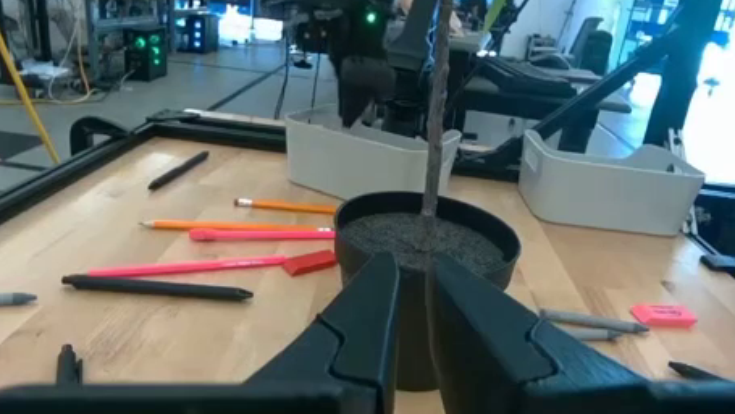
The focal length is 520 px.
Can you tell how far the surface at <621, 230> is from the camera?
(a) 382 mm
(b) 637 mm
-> b
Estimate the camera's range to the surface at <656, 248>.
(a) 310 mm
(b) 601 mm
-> b
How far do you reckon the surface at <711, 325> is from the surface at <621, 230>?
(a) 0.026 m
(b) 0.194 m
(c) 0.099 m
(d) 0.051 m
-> b
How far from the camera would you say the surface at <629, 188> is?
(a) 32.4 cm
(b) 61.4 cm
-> b
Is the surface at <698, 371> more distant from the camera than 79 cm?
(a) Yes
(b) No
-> b
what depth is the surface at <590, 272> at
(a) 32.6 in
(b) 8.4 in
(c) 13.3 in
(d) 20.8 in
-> d
